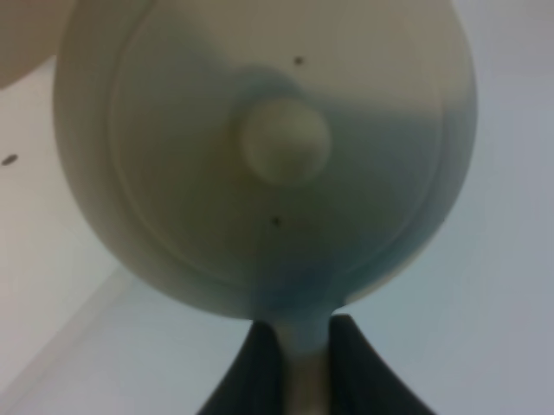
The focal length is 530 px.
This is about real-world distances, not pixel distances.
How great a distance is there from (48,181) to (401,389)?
8.60 inches

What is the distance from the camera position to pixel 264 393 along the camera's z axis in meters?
0.086

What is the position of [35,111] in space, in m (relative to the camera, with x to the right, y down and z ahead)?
(-0.098, -0.039, 0.214)

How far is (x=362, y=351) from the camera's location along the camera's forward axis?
0.099m

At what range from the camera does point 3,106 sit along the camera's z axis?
0.201 metres

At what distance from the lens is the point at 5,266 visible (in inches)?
11.36

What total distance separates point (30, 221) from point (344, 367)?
0.746 feet

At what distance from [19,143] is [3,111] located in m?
0.021

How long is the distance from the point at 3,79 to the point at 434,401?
339 mm

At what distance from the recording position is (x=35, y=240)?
0.948ft

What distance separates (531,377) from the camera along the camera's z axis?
1.222 ft

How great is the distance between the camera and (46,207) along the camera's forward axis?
273 mm

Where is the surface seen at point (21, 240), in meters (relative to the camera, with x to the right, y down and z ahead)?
(-0.136, 0.017, 0.280)

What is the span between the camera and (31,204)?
0.262 metres
